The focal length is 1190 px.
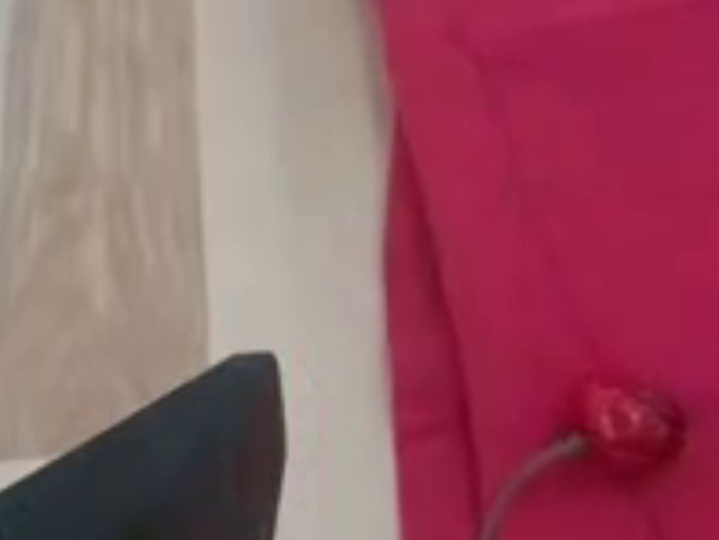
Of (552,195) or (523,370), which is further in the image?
(552,195)

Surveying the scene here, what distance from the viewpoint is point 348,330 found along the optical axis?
10.53 inches

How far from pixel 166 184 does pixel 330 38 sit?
0.200ft

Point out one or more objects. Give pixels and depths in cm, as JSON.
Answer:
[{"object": "cherry", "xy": [611, 425], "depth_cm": 23.1}]

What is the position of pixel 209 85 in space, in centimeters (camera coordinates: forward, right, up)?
(30.5, -3.7, 4.7)

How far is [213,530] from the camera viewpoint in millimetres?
90

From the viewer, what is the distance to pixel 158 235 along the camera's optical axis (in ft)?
0.921

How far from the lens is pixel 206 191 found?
0.941 ft

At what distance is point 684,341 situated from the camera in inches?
10.09

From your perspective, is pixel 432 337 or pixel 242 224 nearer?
pixel 432 337

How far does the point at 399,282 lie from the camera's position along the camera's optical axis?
10.64 inches

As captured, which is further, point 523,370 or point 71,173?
point 71,173

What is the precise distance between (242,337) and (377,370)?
1.21 inches

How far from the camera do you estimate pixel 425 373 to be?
0.257 metres

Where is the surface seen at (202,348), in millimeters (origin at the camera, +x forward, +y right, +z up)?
(265, -33, -17)

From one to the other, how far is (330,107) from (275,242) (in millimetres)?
42

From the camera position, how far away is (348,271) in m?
0.275

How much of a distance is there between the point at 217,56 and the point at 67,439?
108mm
